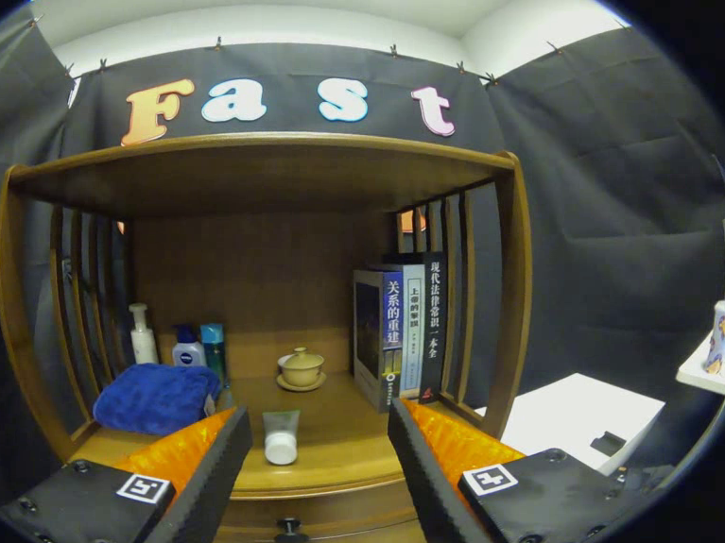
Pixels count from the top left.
how far away is the spot at <546, 227> from the lidded tea bowl @ <302, 367>
[mm] Digits only. 1233
Is the pump bottle @ <141, 336> nearer to the camera than the spot at <308, 250>, or the other way round? pump bottle @ <141, 336>
Compute the depth of the lidded tea bowl @ <302, 367> in camera coordinates. [mm] Digits only. 539
For my depth test, please say which of the spot at <281, 282> and the folded blue towel @ <157, 398> is the farther object. spot at <281, 282>
